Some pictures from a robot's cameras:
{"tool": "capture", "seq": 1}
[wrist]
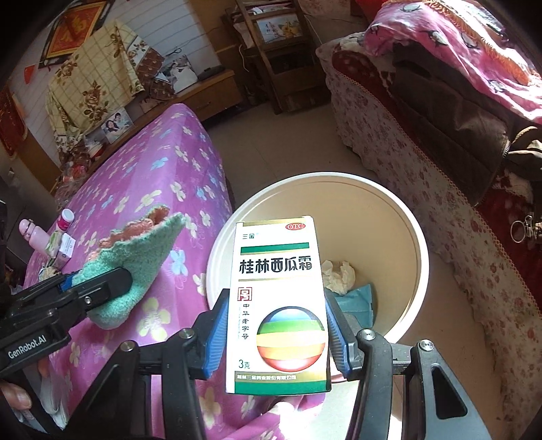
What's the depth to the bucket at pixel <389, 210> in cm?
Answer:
23.8
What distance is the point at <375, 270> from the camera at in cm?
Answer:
36.0
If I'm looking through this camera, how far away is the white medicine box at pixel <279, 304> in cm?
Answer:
10.0
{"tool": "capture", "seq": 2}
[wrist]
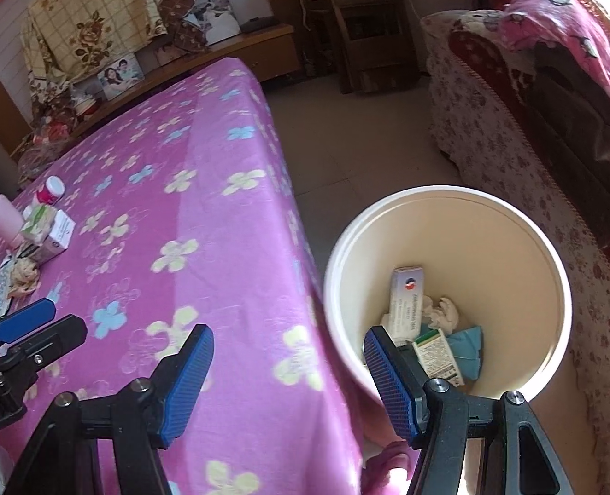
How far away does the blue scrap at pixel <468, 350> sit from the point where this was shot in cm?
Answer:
38.4
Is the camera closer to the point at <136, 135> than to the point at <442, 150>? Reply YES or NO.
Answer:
YES.
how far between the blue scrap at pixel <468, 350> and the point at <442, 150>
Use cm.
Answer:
67.8
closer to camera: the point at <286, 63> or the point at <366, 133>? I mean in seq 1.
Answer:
point at <366, 133>
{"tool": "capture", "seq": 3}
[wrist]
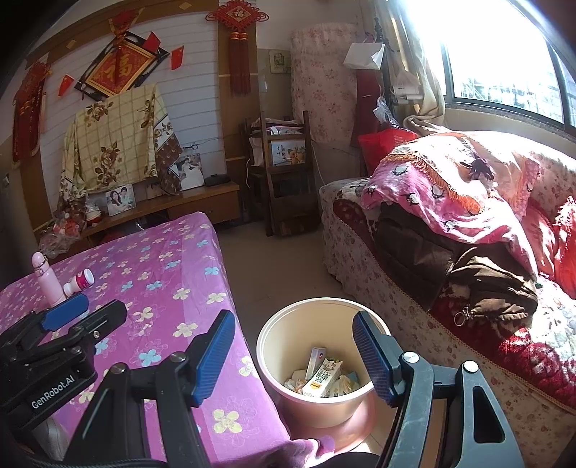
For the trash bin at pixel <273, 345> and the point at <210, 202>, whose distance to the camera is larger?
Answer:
point at <210, 202>
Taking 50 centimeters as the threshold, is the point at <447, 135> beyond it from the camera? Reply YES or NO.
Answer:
YES.
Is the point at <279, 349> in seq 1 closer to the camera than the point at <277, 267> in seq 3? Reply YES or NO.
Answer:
YES.
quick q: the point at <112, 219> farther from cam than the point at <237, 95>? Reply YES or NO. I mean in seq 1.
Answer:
NO.
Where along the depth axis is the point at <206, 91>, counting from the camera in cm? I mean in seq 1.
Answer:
107.5
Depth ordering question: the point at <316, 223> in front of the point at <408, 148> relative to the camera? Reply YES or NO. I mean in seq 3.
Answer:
NO.
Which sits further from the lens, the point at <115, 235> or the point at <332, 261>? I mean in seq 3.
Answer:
point at <115, 235>
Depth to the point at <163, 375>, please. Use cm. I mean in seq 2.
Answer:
7.8
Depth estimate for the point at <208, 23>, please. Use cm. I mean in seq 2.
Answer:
114.0
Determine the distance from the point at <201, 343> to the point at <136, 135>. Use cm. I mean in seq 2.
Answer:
50.9
